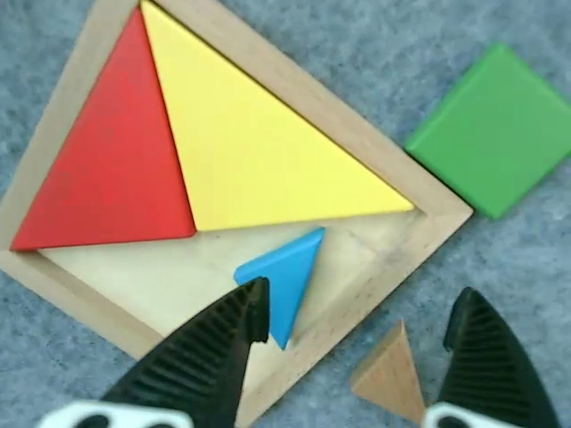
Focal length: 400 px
1. Which would the camera see as farther away: the surface at column 466, row 27 or the surface at column 36, row 336?
surface at column 36, row 336
2. Checking: how far is the surface at column 36, row 336 from the surface at column 89, row 87 (inches)? Digits only.
4.4
3. Could you estimate how far the surface at column 5, row 106 is from the camera (inches)? Digits only.
5.3
4. nearer the camera? the surface at column 111, row 344 or the surface at column 305, row 282
surface at column 305, row 282
5. Camera distance of the surface at column 89, row 87 (inches)? Digits only.
4.8
6. how far away is the surface at column 506, row 180 from the camera in this shot
[inches] Digits only.
4.5
